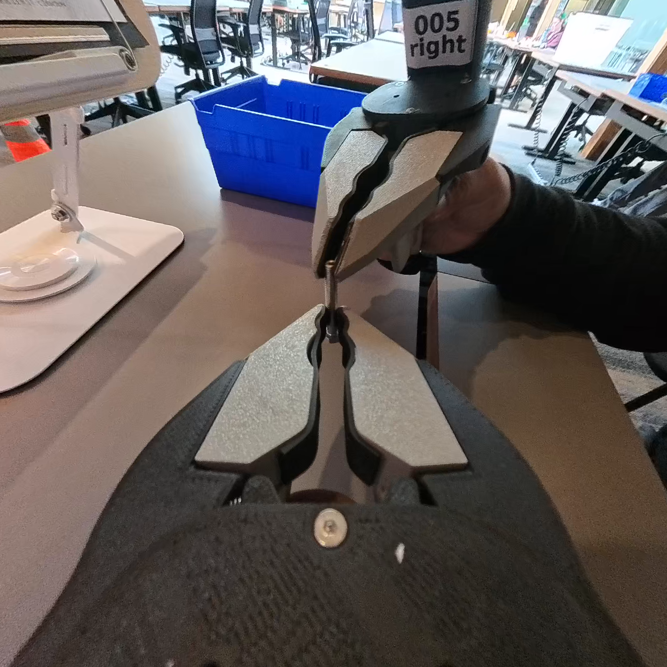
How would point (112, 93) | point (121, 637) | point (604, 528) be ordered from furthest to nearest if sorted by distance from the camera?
point (112, 93), point (604, 528), point (121, 637)

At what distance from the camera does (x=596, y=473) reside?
19.8 centimetres

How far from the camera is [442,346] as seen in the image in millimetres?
258

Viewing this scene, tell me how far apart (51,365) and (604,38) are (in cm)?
523.1

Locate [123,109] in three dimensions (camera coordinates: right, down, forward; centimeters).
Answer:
(-184.1, -196.0, 245.3)

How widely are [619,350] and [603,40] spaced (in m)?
3.90

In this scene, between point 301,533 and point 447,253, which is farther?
point 447,253

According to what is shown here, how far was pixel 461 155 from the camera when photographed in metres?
0.13

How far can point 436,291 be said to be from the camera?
31.1 cm

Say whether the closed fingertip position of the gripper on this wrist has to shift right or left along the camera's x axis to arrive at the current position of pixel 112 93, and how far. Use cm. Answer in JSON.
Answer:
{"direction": "left", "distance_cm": 16.8}

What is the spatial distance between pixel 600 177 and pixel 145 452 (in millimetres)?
3372

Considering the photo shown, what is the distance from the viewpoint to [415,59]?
17.3 cm

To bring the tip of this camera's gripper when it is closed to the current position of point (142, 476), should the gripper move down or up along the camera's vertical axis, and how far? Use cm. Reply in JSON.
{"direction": "down", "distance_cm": 4.6}

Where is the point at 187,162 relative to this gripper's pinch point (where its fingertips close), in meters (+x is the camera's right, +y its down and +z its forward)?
(-0.237, -0.264, 0.304)

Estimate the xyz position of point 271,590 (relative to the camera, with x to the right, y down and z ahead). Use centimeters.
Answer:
(-0.9, 3.9, 4.3)

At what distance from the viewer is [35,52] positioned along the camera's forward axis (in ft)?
0.54

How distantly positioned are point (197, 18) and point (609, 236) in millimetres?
4013

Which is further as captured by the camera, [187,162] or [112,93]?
[187,162]

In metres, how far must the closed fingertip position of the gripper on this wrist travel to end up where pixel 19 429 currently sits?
0.21

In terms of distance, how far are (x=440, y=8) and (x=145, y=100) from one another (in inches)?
154.33

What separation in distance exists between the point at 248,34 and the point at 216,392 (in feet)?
16.41

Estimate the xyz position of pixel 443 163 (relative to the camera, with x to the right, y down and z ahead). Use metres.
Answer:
(0.051, -0.079, 0.130)

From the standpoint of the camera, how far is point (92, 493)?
160 mm

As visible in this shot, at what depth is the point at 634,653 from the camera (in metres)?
0.04

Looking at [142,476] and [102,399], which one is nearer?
[142,476]

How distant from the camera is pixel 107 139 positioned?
483 mm

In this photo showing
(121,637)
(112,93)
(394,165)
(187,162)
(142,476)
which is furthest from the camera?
(187,162)
